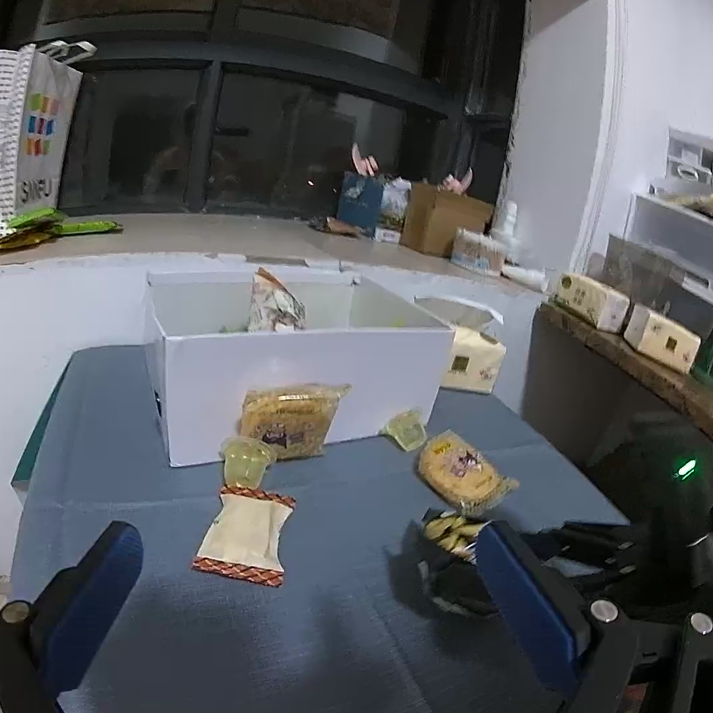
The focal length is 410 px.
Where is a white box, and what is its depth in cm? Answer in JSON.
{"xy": [299, 360], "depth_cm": 32.9}
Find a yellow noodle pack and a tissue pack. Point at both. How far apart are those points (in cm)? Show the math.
Yellow noodle pack: at (290, 419), depth: about 32.8 cm
Tissue pack: at (474, 362), depth: about 52.9 cm
Difference in the image plane: about 25.2 cm
Depth difference = 52.9 - 32.8 = 20.1 cm
Straight-line distance = sqrt(difference in the image plane^2 + depth difference^2) = sqrt(25.2^2 + 20.1^2) = 32.2 cm
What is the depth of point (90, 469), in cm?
31.2
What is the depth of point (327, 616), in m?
0.239
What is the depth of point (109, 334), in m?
0.508
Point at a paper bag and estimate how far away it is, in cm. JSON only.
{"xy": [22, 135], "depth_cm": 48.8}
